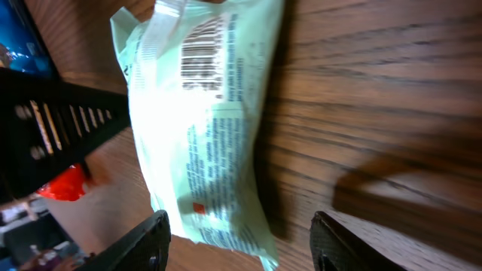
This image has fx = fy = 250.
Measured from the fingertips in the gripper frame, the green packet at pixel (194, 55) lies 0.6 inches to the left, 2.4 inches up and 0.7 inches forward.
